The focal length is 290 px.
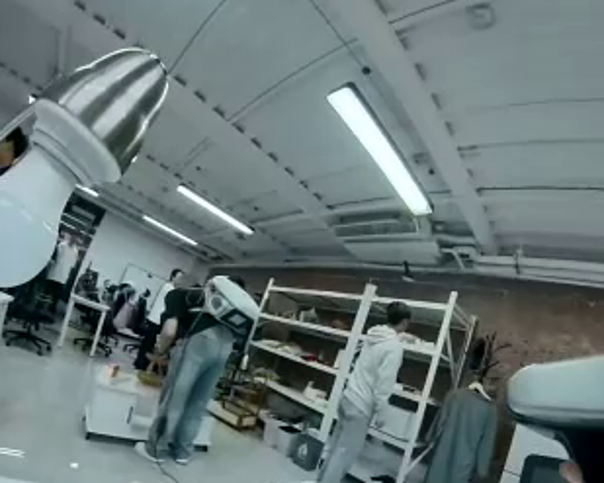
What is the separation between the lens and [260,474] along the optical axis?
1904 millimetres

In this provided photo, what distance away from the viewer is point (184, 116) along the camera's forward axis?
317.8cm

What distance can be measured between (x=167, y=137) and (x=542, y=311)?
14.828ft

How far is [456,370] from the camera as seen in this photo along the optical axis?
2.303m

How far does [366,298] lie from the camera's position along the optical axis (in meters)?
2.927

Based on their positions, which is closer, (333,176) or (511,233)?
(511,233)

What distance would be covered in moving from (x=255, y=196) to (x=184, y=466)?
131.58 inches

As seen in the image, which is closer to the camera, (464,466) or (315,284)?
(464,466)

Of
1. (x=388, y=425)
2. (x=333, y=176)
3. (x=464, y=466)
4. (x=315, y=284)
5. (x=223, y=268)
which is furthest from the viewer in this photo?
(x=223, y=268)

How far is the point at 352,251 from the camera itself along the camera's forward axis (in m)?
3.944

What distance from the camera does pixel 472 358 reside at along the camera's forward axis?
2179mm

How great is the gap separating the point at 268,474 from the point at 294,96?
2990 mm

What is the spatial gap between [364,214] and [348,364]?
1.723 m

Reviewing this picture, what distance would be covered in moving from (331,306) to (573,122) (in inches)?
125.35

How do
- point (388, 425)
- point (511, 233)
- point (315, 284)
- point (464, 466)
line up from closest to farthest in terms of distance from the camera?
point (464, 466) → point (388, 425) → point (511, 233) → point (315, 284)

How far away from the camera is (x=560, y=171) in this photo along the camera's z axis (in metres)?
1.678

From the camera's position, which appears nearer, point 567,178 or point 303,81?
point 567,178

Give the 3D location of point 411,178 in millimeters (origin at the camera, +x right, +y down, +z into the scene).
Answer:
(748, -479, 2099)

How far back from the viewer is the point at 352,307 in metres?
3.457

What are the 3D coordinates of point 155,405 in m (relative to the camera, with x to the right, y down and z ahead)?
(-1.139, 1.079, 1.971)

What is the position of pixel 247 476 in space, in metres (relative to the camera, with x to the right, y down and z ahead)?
(-0.535, 1.655, 1.821)

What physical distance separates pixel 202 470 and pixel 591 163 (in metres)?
3.438

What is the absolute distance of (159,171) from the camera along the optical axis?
14.543 feet
